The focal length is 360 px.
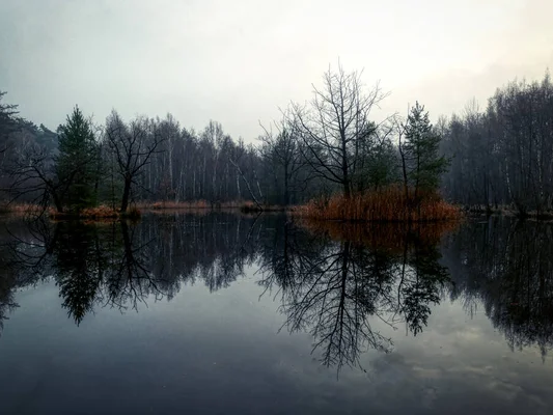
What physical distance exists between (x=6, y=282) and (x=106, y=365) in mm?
4191

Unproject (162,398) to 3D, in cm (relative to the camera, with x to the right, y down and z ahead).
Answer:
(-73, 123, 229)

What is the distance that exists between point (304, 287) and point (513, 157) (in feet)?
126

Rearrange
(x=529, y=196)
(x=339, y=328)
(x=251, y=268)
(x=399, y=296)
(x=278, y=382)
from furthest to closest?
(x=529, y=196) → (x=251, y=268) → (x=399, y=296) → (x=339, y=328) → (x=278, y=382)

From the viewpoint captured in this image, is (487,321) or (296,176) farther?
(296,176)

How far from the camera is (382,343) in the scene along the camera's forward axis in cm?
335

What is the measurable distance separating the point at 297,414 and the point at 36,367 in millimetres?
2053

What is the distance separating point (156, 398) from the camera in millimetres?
2293

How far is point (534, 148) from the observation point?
3268cm

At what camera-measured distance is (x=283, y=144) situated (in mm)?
38476

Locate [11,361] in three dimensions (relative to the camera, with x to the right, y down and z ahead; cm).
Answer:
(-210, 122, 282)

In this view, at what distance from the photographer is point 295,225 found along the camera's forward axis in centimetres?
1709

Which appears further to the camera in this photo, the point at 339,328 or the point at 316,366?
the point at 339,328

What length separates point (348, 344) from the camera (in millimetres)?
3327

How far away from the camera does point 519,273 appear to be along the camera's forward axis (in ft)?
21.7

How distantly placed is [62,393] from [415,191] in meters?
17.0

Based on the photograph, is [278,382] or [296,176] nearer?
[278,382]

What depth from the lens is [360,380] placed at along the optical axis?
2.62 meters

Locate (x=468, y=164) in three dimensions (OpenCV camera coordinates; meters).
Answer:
(25.04, -5.62, 46.91)

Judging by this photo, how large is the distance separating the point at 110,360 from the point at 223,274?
3.74 meters

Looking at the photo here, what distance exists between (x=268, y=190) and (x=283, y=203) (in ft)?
10.1

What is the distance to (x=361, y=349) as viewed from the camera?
10.6ft

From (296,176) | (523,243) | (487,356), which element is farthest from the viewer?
(296,176)
